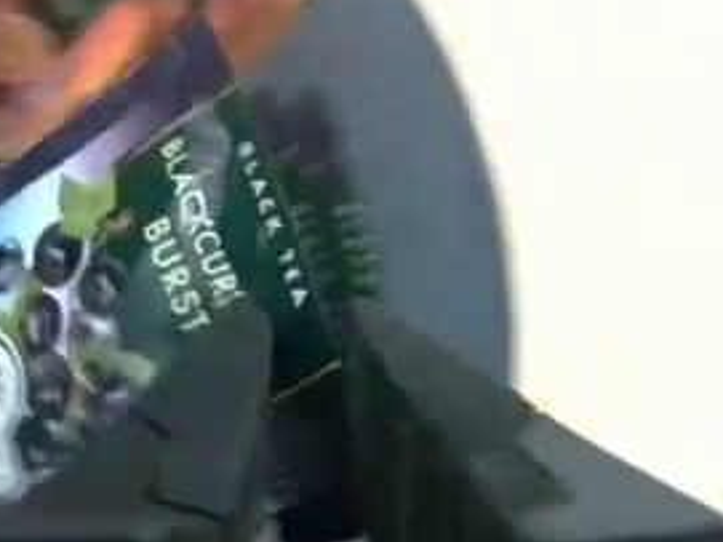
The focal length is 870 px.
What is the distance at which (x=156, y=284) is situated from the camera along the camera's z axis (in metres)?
0.109

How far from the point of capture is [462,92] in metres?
0.261

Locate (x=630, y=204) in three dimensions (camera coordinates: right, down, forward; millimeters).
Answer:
(77, -20, 268)

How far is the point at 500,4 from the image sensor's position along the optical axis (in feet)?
0.956

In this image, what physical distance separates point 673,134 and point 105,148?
221mm

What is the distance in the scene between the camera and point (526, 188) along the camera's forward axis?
0.840ft

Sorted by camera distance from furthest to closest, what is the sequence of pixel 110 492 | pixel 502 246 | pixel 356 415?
pixel 502 246
pixel 356 415
pixel 110 492

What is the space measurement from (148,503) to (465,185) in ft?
0.633

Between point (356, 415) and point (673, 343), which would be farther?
point (673, 343)

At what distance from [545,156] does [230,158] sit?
0.174 m

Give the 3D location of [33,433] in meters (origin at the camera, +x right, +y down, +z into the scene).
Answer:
(-0.045, 0.022, 0.114)

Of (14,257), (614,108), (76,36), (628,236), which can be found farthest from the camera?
(614,108)

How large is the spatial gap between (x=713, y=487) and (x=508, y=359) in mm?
58

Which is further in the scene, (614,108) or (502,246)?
(614,108)

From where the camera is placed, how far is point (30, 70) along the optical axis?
5.87 inches

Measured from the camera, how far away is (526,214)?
0.252 m

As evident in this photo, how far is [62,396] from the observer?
11.4 cm

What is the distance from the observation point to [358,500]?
0.100 meters

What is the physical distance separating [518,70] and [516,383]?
107 millimetres

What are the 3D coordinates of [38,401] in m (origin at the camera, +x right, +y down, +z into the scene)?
(-0.045, 0.018, 0.115)

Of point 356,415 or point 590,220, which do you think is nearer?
point 356,415

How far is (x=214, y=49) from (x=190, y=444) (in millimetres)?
59

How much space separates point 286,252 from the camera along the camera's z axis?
102 millimetres
